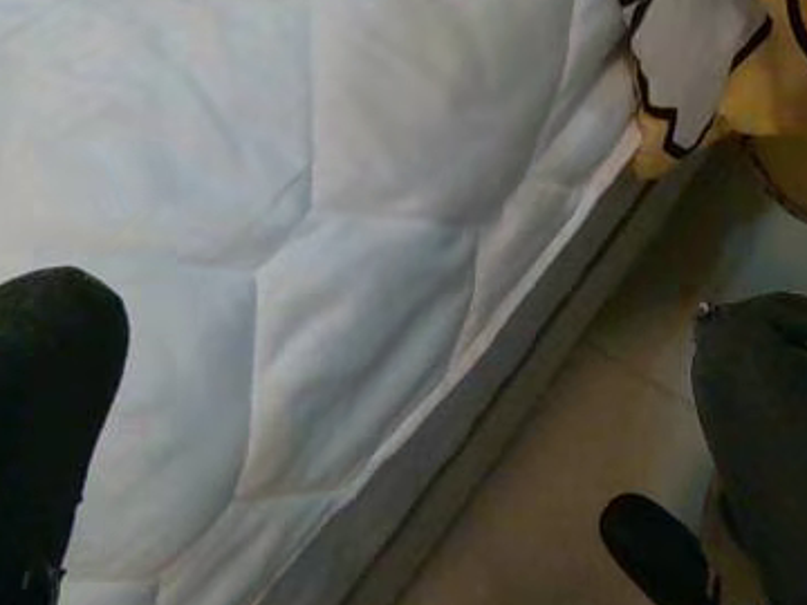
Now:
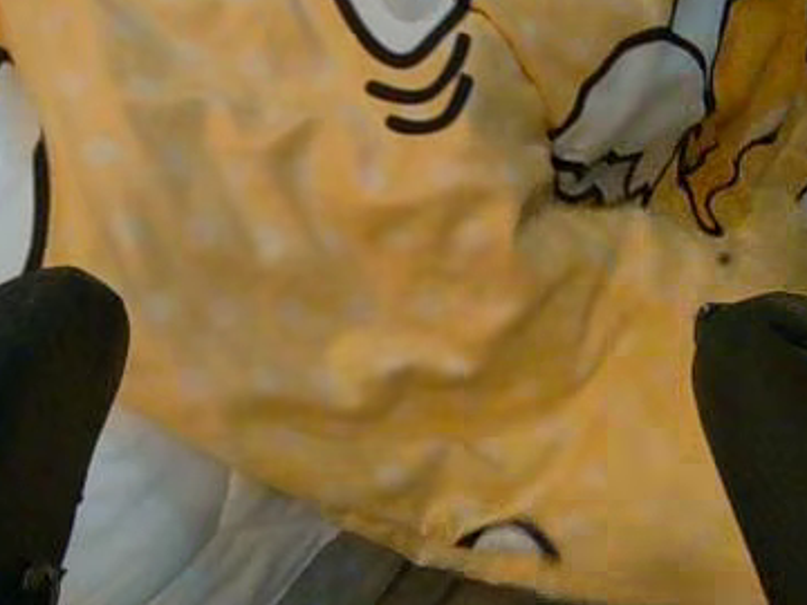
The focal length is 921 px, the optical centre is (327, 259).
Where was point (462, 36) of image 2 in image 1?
out of view
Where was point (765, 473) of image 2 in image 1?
on the gripper
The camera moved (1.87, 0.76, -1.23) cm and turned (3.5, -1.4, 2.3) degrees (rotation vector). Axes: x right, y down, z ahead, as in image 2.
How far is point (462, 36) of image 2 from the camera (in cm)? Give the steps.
In image 1: out of view, so can't triangulate
Depth by eye ≈ 35.3 cm
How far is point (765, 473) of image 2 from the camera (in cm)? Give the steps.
In image 1: it moves with the camera, so can't triangulate
Depth by eye ≈ 8.7 cm
